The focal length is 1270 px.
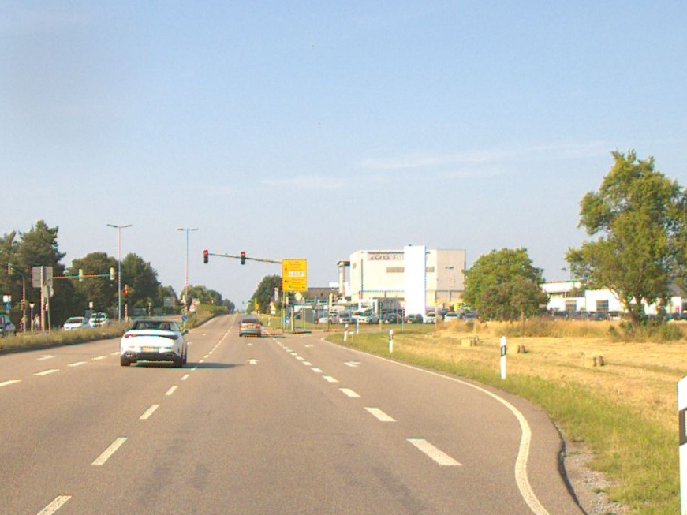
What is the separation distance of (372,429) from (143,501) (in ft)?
26.1

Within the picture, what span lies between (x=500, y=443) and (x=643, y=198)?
49876 millimetres

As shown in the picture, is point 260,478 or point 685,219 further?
point 685,219

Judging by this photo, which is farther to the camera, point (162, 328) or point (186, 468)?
point (162, 328)

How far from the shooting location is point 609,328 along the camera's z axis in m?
67.1

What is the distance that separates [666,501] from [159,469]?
4864 millimetres

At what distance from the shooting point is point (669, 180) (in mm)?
64879

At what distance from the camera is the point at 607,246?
6355cm

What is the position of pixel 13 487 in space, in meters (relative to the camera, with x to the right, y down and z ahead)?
(-2.92, 1.93, 11.06)

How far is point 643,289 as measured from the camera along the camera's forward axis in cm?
6557

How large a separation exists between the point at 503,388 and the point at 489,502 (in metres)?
18.5

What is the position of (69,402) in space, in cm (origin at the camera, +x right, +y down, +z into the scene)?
(-469, 237, 2147)

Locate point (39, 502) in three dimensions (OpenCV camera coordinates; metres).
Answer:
(-2.44, 1.87, 10.04)

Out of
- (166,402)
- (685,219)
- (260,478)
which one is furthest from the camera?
(685,219)

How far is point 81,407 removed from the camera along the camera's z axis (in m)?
20.5

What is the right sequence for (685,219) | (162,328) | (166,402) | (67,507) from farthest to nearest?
1. (685,219)
2. (162,328)
3. (166,402)
4. (67,507)

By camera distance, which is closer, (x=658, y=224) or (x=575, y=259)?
(x=658, y=224)

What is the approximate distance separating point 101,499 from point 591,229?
58.0 meters

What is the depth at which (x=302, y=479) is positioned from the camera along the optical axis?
12128mm

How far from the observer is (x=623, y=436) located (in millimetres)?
16642

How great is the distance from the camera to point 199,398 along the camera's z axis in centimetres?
2363

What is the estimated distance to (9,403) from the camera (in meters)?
21.2

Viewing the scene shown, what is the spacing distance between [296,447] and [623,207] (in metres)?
54.3
